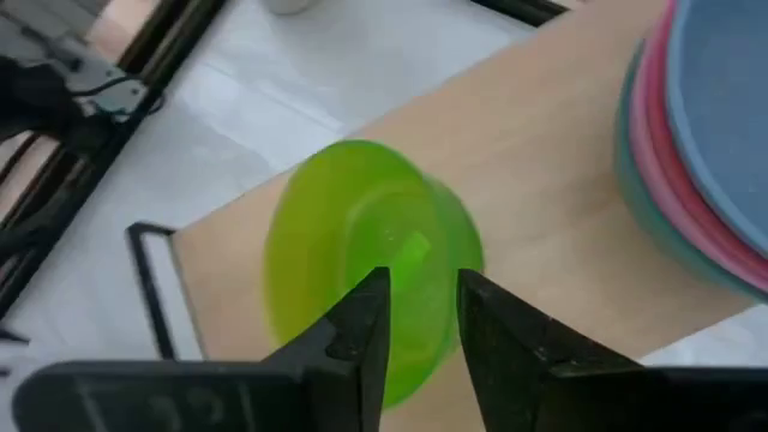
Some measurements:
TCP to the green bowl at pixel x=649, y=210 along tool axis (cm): 5.5
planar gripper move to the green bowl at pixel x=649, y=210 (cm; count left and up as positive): -9.9, +0.2
